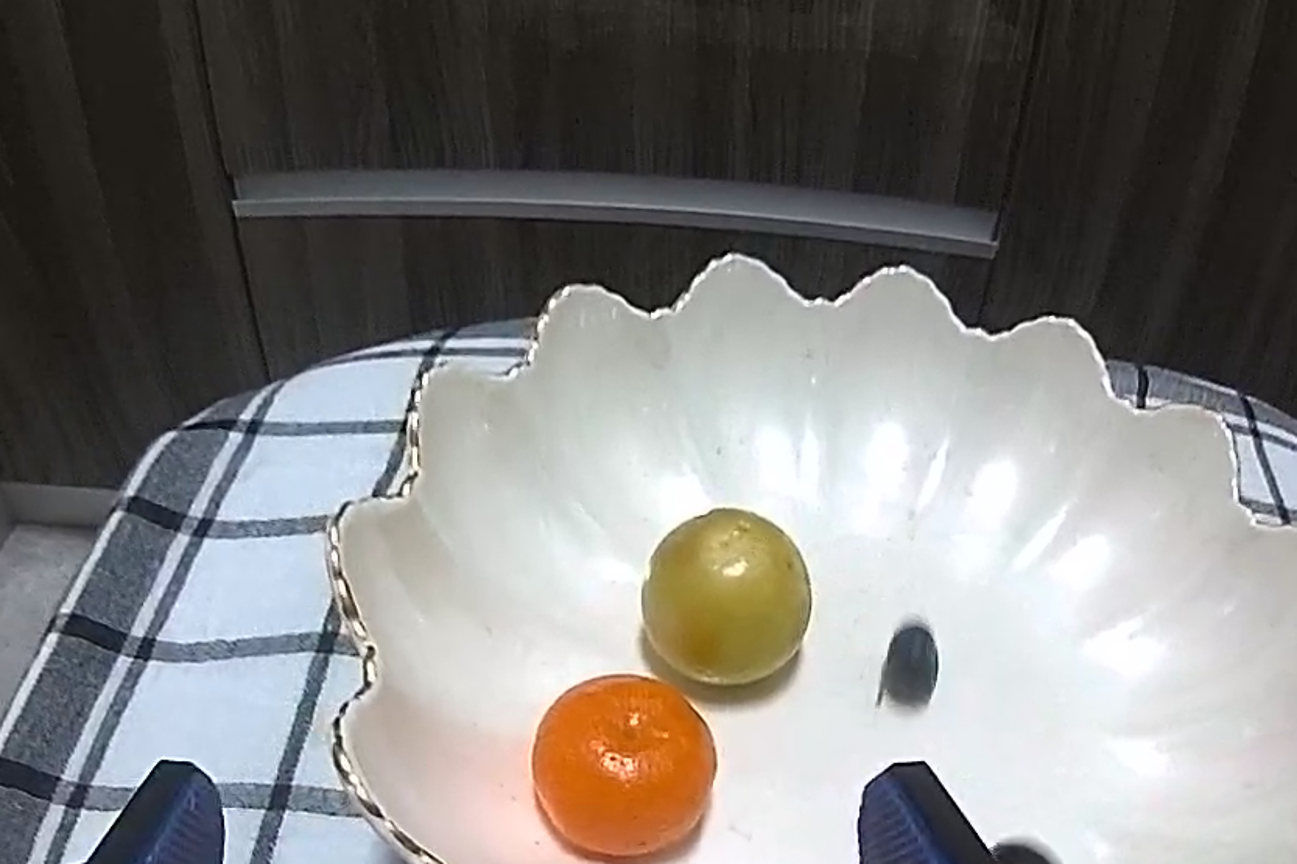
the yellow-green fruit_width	4.6 cm.
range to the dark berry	27.2 cm.
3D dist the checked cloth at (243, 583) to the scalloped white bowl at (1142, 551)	29.7 cm.
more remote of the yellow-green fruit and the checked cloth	The checked cloth.
